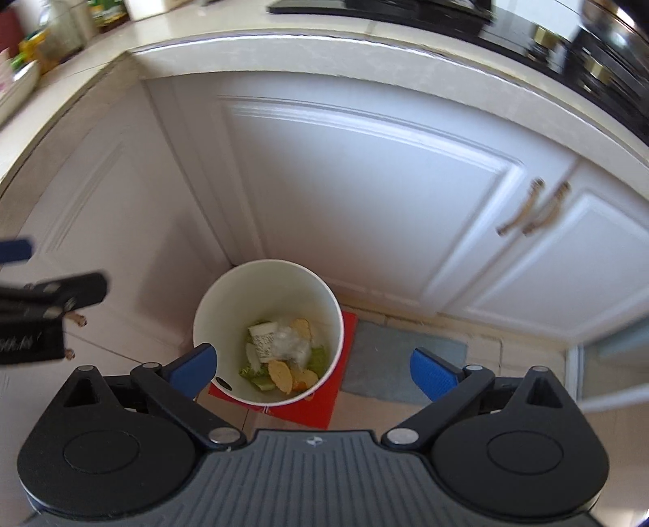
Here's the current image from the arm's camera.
[INFO] deeper object, point 183,71 vs the grey floor mat seen at 398,365: grey floor mat seen at 398,365
[INFO] deeper object, the bag seen at 290,343 vs the bin seen at 267,264: bag
[INFO] deeper object, the red mat seen at 324,405 vs point 530,180: red mat seen at 324,405
[INFO] deeper object, point 162,190 vs point 286,70: point 162,190
[INFO] deeper object, point 516,277 vs point 144,208: point 516,277
